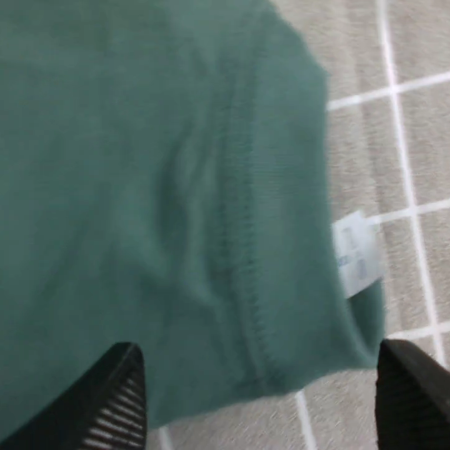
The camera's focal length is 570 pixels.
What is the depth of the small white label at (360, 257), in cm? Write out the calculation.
Actual span ≈ 2.5 cm
Edge pixels: (353, 212), (366, 288)
Span in pixels = √((366 − 353)² + (288 − 212)²) = 77 px
Distance = focal length × actual span ÷ span in pixels = 570 × 2.5 ÷ 77 = 18.5 cm
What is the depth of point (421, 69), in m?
0.18
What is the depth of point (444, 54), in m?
0.18
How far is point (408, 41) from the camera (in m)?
0.18
